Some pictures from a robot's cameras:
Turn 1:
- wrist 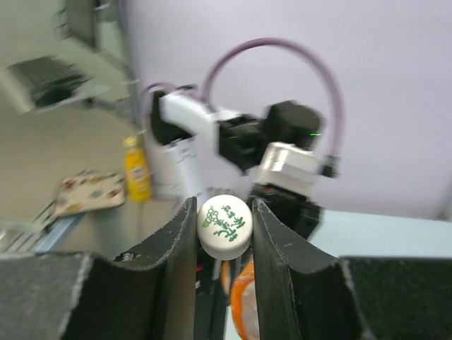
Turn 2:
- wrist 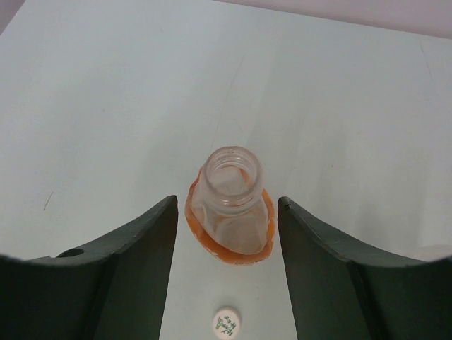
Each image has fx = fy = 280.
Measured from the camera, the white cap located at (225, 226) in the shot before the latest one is 129 millimeters away.
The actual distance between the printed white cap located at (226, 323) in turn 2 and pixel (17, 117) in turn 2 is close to 419 millimeters.
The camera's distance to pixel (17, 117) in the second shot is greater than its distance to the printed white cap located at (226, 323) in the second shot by 125 millimeters.
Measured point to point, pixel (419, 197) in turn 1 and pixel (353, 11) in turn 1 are 637 millimeters apart.
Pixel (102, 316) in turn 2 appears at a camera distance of 65 millimeters.
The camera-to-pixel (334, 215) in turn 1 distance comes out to 902 millimeters.
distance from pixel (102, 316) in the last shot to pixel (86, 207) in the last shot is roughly 327 millimeters
